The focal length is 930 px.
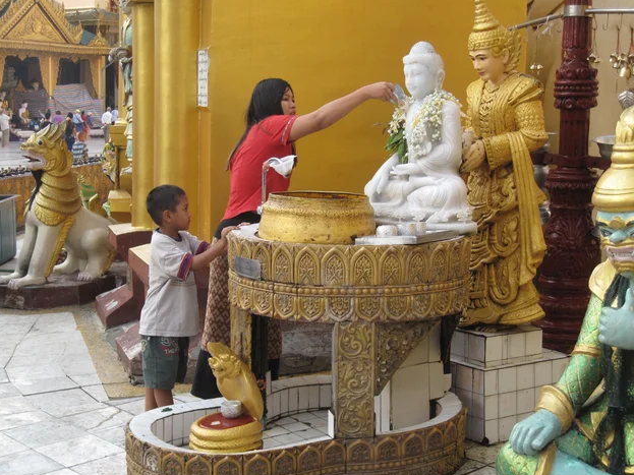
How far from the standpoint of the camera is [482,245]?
479cm

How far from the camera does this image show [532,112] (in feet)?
15.4

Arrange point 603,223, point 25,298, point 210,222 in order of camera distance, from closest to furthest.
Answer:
point 603,223, point 210,222, point 25,298

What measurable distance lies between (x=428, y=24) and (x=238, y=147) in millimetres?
2410

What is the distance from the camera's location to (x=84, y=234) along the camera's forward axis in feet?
30.0

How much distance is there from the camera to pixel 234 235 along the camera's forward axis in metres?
4.12

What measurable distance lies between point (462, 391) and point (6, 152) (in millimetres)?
20781

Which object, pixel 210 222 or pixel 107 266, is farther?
pixel 107 266

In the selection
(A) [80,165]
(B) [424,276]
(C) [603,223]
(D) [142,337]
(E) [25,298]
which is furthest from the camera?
(A) [80,165]

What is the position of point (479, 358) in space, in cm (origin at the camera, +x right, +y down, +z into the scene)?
(81, 61, 465)

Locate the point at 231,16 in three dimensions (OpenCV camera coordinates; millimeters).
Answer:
(-593, -1532, 6459)

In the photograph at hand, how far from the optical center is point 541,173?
6.96 m

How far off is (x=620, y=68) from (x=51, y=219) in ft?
17.8

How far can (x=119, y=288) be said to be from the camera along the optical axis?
835cm

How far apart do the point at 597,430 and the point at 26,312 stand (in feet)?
21.3

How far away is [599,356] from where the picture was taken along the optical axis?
3.33 metres

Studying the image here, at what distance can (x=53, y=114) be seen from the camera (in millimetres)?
26633

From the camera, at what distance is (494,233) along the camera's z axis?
478 centimetres

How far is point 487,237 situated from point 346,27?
248cm

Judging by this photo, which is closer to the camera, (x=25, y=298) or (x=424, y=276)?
(x=424, y=276)

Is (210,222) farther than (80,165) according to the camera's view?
No

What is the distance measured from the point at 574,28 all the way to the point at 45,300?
215 inches

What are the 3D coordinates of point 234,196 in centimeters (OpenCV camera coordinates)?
(-45, -22, 503)
